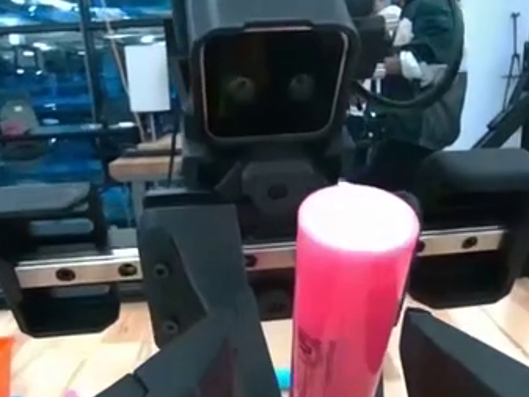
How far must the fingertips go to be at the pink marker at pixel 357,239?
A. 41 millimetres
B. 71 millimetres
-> A
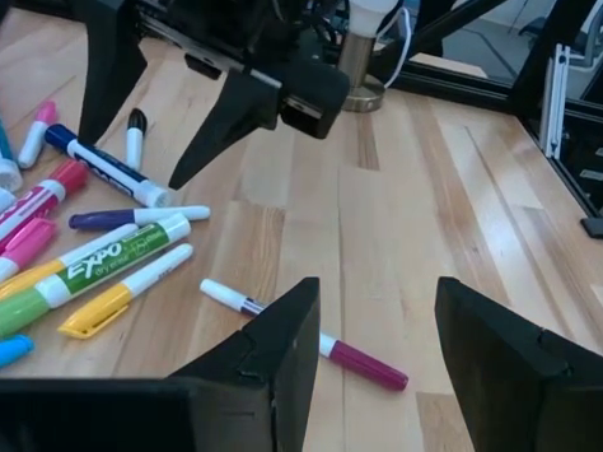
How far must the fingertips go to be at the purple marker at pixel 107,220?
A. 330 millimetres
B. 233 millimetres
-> B
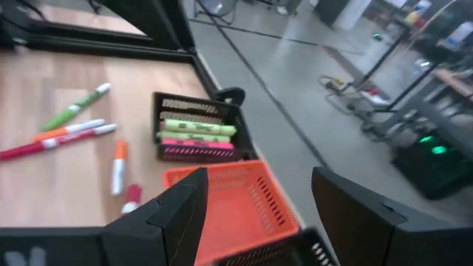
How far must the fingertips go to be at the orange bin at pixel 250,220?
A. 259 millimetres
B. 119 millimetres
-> A
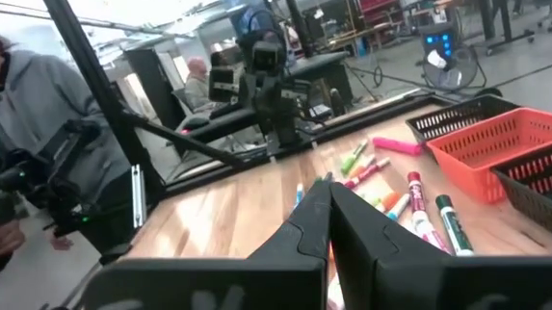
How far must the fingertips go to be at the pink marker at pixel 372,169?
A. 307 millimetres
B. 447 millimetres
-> B
